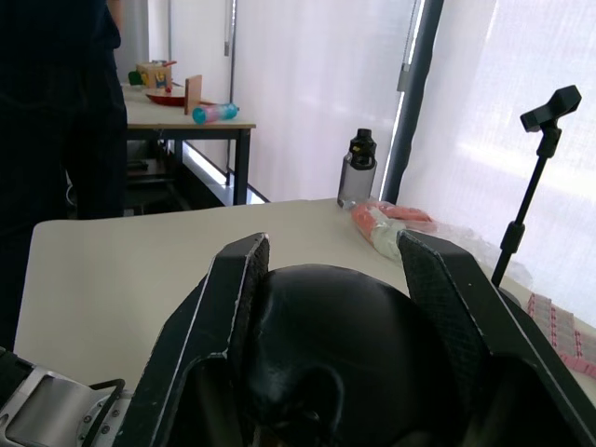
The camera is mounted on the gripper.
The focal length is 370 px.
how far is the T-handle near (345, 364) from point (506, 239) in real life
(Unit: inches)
25.4

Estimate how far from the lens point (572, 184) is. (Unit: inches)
29.0

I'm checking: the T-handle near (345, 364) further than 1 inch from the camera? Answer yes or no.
Yes

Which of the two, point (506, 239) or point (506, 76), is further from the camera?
point (506, 76)

